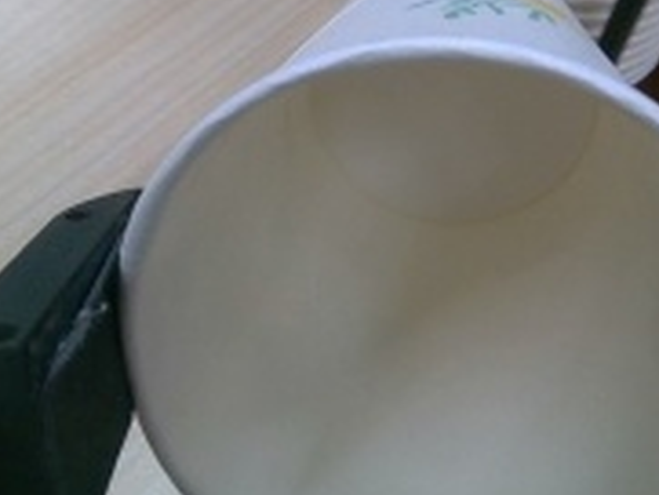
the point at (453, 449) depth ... 98 mm.
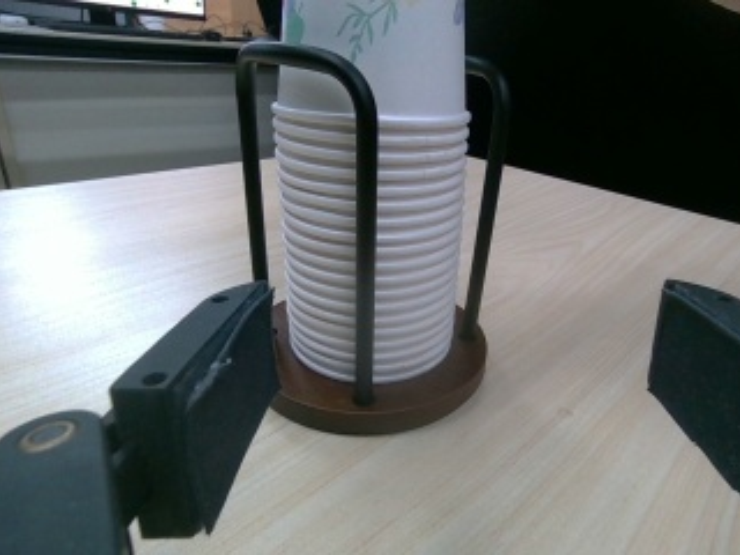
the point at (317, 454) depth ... 180 mm.
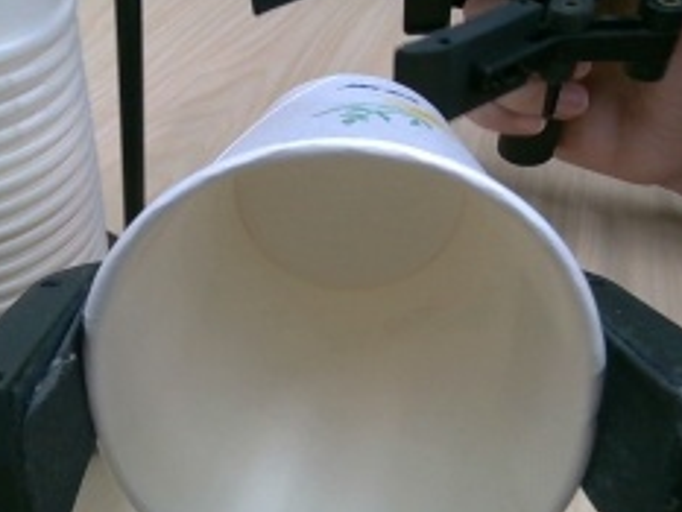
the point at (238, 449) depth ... 95 mm.
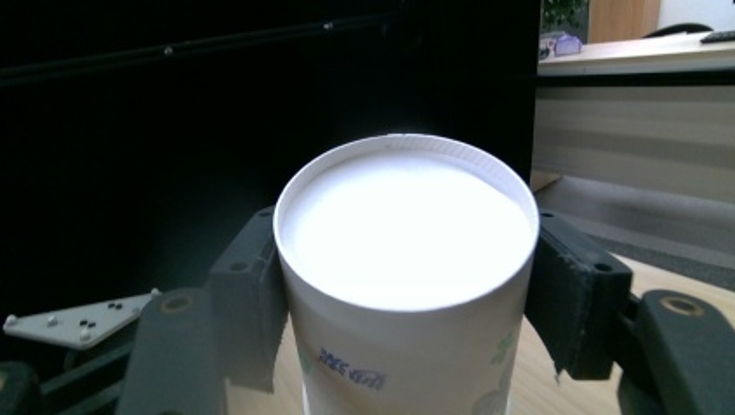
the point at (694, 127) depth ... 1197 mm.
